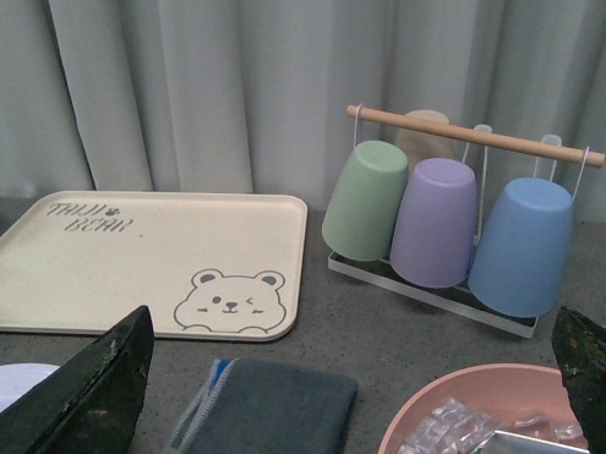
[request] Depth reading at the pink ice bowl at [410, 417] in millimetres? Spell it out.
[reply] three hundred eighteen millimetres
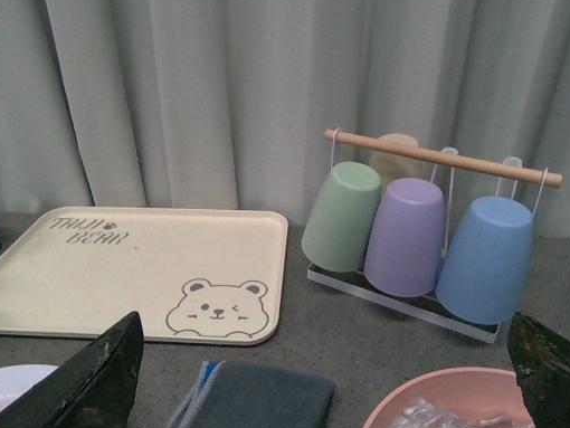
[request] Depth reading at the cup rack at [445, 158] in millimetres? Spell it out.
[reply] four hundred ninety-three millimetres
